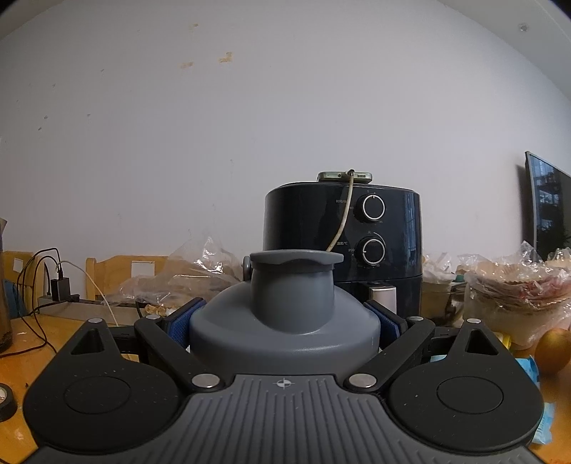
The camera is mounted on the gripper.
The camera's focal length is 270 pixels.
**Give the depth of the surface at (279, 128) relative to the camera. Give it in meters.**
0.774 m

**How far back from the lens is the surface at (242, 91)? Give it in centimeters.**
75.8 cm

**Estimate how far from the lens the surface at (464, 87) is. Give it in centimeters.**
86.9 cm

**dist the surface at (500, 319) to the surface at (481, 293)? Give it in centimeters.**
6.2 cm

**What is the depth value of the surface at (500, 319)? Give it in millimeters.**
328 mm

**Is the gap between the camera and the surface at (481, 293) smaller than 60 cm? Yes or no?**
yes

